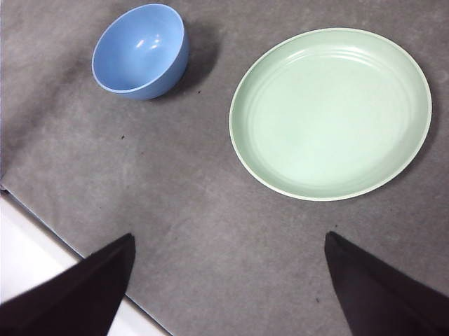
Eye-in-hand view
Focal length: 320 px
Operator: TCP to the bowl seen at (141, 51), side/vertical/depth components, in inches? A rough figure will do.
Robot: left by 5 in, up by 2 in, forward by 15 in
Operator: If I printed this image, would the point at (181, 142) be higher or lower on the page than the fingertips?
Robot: higher
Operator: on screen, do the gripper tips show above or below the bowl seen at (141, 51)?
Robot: below
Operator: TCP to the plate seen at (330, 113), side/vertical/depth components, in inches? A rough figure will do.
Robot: right by 4 in, up by 0 in, forward by 10 in
